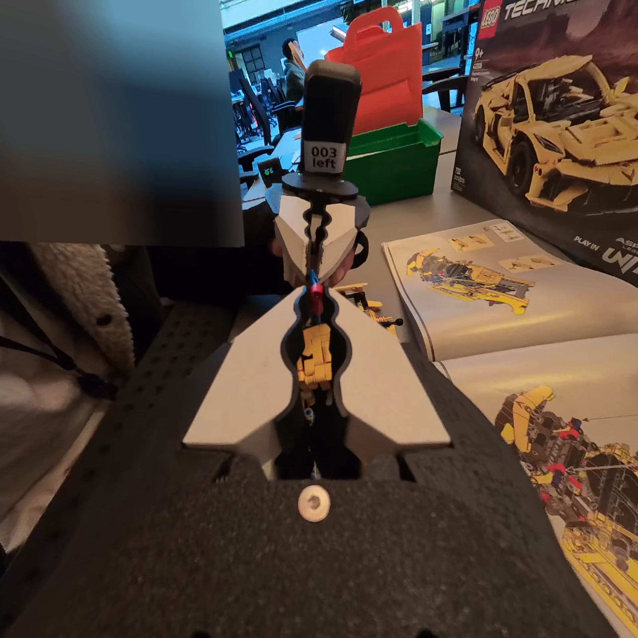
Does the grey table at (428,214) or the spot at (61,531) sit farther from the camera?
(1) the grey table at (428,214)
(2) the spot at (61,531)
(1) the grey table at (428,214)
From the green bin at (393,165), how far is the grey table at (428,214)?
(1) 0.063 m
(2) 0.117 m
(2) 0.117 m
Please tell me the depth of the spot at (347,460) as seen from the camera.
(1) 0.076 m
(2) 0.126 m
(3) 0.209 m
(3) 0.209 m
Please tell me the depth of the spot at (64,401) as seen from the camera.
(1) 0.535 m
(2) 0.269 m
(2) 0.269 m
